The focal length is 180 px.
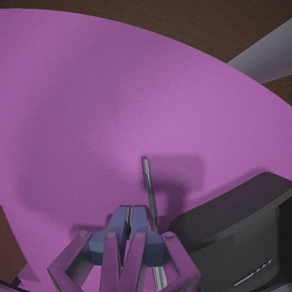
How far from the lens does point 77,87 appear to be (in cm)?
12.1

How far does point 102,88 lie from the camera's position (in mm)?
121

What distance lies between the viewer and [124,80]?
121 mm

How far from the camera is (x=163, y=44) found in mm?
118

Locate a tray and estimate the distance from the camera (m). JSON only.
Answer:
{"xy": [251, 242], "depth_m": 0.135}

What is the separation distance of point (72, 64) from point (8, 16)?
110 mm

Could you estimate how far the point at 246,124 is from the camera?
0.125m

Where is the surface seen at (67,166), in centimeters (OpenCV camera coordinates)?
(-5.9, 1.6, 12.7)

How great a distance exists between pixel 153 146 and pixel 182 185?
0.036 meters

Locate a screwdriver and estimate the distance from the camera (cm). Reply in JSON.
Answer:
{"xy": [157, 271], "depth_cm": 12.6}

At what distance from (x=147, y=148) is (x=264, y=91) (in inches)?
4.30

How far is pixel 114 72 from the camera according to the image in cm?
12.0

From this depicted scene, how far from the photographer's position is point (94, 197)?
0.427ft

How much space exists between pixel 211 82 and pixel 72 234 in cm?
16.8

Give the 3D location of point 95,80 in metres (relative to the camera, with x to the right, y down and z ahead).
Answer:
(-0.036, -0.047, 0.120)

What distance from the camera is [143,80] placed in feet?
0.397
